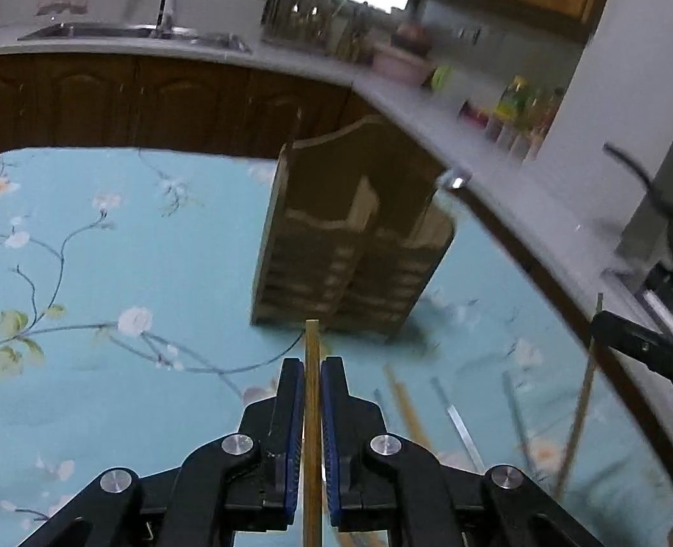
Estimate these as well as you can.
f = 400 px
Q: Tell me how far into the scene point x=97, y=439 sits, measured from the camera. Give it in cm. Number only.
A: 21.4
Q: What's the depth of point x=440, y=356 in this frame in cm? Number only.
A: 39.4
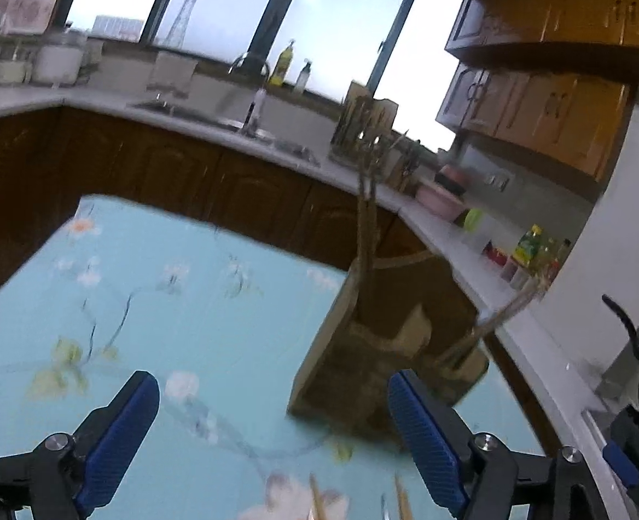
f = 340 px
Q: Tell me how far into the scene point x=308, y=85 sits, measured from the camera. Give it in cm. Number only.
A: 172.5
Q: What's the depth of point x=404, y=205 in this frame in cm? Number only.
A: 144.6
